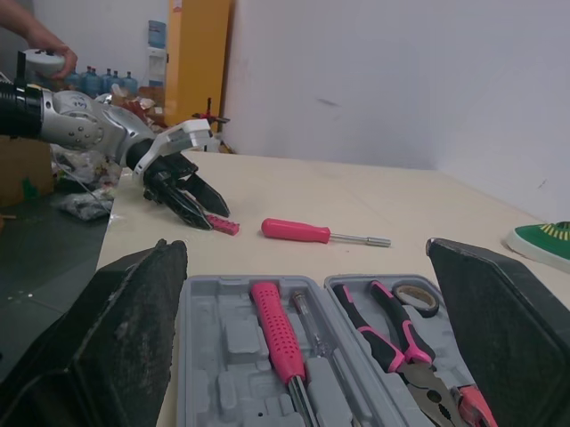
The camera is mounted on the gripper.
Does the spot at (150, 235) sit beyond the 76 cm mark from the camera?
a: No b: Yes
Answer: a
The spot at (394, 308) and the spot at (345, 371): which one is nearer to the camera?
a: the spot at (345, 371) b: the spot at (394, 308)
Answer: a
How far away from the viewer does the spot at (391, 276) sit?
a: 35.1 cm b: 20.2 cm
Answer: a
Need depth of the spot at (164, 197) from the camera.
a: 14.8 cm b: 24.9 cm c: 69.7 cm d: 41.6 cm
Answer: d
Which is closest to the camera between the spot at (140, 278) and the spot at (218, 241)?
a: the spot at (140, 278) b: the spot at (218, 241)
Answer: a
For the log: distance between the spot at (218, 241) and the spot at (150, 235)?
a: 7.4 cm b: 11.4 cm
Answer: a
